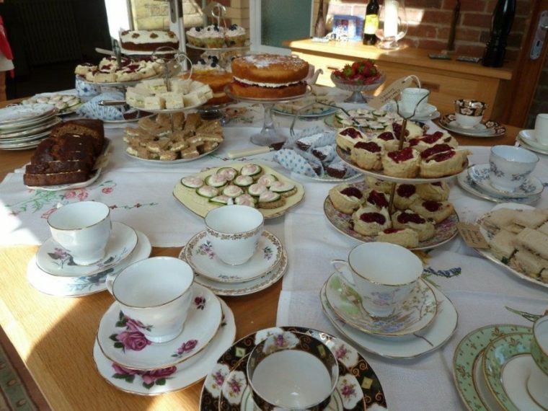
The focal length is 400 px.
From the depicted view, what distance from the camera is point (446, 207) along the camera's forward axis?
99 centimetres

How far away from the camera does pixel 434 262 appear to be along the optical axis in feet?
2.94

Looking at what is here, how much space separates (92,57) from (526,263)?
7.72 metres

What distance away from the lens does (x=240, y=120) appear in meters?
1.74

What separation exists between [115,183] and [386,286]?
2.94 ft

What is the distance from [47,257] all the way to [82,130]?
0.59 m

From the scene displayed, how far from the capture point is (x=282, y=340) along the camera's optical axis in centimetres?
55

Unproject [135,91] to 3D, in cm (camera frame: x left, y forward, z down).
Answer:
(48, 139, -39)

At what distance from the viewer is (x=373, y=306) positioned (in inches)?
27.0

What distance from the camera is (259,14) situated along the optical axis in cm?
403

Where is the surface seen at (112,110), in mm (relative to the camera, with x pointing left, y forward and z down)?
(651, 1624, -383)

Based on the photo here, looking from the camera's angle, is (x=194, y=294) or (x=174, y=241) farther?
(x=174, y=241)

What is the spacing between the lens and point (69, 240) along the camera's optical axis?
793 mm

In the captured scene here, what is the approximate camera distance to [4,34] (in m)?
3.06

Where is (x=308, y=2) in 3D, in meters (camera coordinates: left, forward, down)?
(-0.31, 3.60, -1.81)

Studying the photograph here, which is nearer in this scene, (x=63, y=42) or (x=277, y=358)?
(x=277, y=358)

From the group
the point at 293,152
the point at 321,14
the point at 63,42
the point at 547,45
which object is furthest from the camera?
the point at 63,42

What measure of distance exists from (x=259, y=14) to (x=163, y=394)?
13.4 ft

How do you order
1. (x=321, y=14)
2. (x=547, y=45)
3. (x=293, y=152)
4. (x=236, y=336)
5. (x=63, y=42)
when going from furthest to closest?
(x=63, y=42), (x=321, y=14), (x=547, y=45), (x=293, y=152), (x=236, y=336)

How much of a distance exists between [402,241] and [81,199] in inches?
33.8

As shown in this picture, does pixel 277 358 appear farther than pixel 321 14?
No

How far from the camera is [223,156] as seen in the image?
1.41 meters

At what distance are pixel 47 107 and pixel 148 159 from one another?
51 cm
